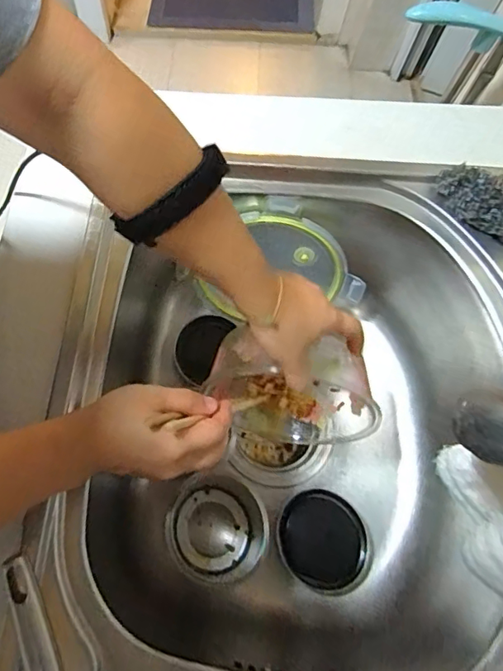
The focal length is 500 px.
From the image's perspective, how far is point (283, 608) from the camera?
0.560 metres

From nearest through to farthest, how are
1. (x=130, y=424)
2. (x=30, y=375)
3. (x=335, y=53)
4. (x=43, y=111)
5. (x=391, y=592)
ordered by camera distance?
(x=43, y=111), (x=130, y=424), (x=30, y=375), (x=391, y=592), (x=335, y=53)

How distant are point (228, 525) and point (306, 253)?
11.94 inches

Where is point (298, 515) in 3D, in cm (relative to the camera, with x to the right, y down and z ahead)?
(4.3, 18.0, 58.6)

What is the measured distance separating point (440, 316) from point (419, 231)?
10.2 cm

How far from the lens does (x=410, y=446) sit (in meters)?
0.625

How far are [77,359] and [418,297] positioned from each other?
38.0cm

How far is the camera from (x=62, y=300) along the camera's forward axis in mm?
435

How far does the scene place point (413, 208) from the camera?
50.6 cm

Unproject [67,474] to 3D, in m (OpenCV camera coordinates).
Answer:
(-0.129, 0.092, 0.351)

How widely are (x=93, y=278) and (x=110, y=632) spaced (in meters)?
0.267

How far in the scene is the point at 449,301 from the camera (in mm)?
541

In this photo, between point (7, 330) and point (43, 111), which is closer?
point (43, 111)

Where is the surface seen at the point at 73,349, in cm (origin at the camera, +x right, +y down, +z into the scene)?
(-15.7, 0.9, 42.4)

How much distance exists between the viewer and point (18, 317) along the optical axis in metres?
0.421

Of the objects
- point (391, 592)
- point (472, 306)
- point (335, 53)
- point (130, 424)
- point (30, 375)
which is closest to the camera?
point (130, 424)

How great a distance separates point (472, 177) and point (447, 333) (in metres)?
0.167

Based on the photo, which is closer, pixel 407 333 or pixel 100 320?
pixel 100 320

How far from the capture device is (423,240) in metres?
0.519

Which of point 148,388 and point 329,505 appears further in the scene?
point 329,505

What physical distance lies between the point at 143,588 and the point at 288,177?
16.64 inches

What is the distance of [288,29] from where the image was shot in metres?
1.567

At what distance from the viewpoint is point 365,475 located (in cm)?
61.7
